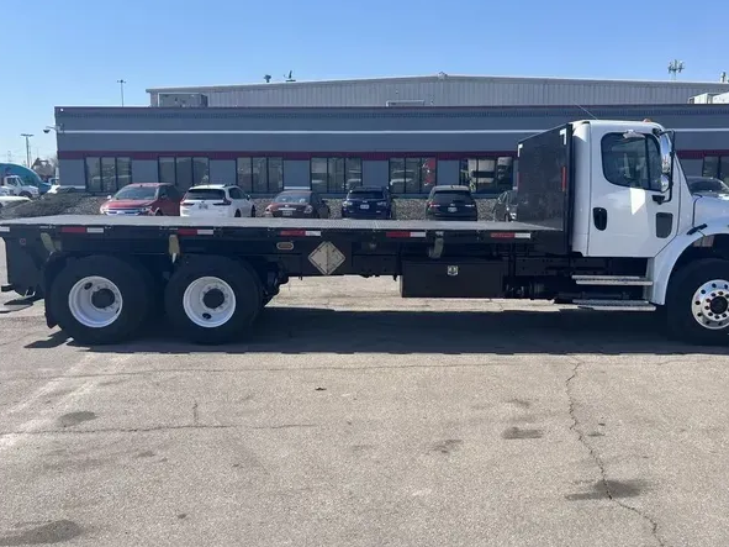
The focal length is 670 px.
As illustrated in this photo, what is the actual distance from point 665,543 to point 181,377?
5.02m

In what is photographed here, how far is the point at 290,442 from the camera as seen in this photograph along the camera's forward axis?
17.5 ft

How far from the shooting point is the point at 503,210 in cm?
2457

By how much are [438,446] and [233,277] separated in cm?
416

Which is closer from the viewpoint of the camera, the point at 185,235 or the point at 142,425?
the point at 142,425

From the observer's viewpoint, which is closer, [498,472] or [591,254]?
[498,472]

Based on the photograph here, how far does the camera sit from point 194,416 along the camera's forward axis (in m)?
5.94

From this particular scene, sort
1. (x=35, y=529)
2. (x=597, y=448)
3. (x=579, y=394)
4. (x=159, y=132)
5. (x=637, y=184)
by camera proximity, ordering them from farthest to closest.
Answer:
(x=159, y=132) → (x=637, y=184) → (x=579, y=394) → (x=597, y=448) → (x=35, y=529)

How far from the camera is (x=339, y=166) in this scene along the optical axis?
36612mm

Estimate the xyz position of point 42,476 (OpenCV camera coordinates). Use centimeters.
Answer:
(-225, 142, 478)

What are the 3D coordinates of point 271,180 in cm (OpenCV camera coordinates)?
(-512, -513, 3705)

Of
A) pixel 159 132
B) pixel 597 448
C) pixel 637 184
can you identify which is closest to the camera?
pixel 597 448

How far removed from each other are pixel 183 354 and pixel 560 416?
179 inches

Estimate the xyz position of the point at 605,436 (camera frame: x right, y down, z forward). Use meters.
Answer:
(1.95, 1.32, 5.39)

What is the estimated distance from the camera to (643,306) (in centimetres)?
834

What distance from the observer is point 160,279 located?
9013 mm

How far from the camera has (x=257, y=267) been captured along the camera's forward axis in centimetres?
900

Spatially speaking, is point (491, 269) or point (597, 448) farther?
point (491, 269)

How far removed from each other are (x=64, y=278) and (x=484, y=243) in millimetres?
5363

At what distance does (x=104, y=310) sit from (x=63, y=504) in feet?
15.3

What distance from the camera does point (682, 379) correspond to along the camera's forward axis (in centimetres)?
696

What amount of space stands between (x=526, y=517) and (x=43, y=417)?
4237mm

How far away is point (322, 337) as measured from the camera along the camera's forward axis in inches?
355
